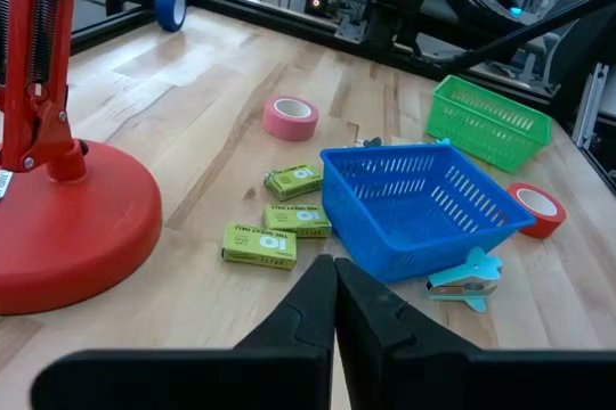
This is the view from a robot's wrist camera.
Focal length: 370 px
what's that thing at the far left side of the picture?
it's a round red base with a red arm rising from it, like a desk lamp's.

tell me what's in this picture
a black gripper reaches over a wooden table with blue and green plastic baskets, rolls of tape, small yellow-green boxes, a teal staple remover and a red round base with an arm.

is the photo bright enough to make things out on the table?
yes, the tabletop is brightly lit and the things on it are easy to see.

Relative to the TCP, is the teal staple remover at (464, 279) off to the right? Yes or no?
Yes

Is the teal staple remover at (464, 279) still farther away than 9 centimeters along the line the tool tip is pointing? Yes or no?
Yes

